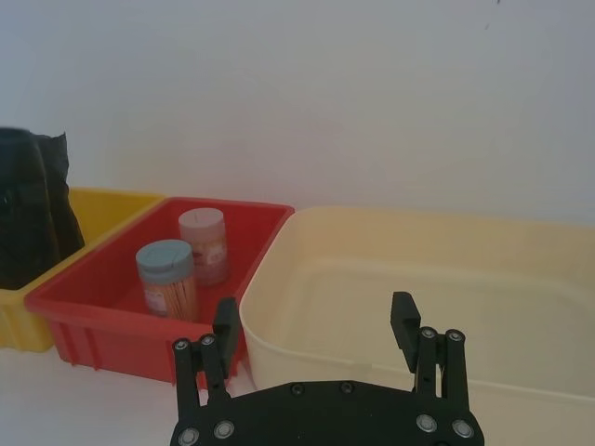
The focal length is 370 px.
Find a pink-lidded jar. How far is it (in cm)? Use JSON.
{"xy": [203, 223], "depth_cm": 39.9}
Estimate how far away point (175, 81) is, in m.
0.515
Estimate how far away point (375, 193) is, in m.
0.526
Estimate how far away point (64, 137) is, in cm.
43.0
